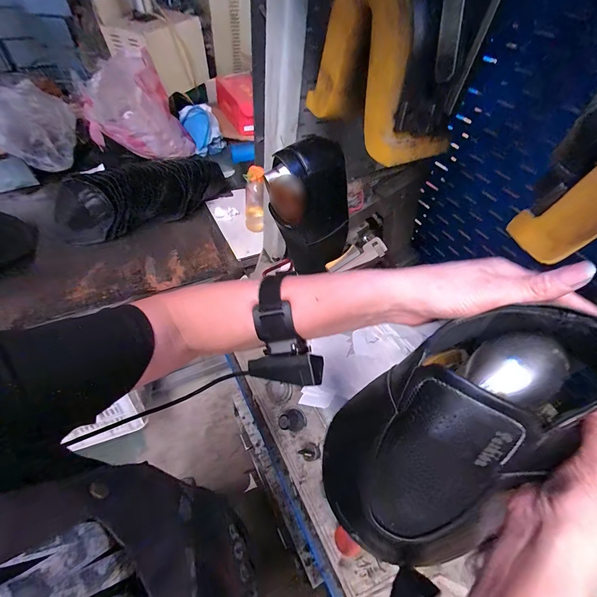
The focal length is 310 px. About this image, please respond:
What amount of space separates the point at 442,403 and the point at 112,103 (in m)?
1.06

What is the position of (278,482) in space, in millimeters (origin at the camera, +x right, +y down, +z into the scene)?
(-65, 602, 1006)

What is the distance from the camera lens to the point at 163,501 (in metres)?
0.32

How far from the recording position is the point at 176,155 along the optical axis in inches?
38.76

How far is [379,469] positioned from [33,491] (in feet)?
0.79

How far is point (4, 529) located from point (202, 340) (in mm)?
165

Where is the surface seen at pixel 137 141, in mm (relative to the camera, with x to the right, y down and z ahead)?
(-481, -468, 917)

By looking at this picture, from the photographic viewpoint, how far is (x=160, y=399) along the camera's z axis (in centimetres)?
131.7

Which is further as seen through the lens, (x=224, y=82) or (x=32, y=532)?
(x=224, y=82)

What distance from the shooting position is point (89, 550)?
0.20 meters

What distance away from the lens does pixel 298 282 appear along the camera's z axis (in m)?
0.28

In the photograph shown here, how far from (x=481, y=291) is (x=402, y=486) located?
0.534 feet

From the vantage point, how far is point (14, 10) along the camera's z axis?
1.76 m

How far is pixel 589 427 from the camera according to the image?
0.21 metres

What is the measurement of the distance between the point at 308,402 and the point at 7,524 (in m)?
0.43

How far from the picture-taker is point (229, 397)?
4.403ft

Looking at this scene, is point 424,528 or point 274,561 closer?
point 424,528

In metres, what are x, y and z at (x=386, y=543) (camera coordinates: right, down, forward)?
(0.073, 0.204, 0.256)

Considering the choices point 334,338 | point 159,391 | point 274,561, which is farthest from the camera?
point 159,391

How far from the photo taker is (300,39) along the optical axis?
0.45 metres

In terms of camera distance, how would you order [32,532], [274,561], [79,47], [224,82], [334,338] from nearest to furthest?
[32,532]
[334,338]
[274,561]
[224,82]
[79,47]

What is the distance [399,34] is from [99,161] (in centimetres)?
107.3

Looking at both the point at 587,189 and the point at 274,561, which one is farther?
the point at 274,561
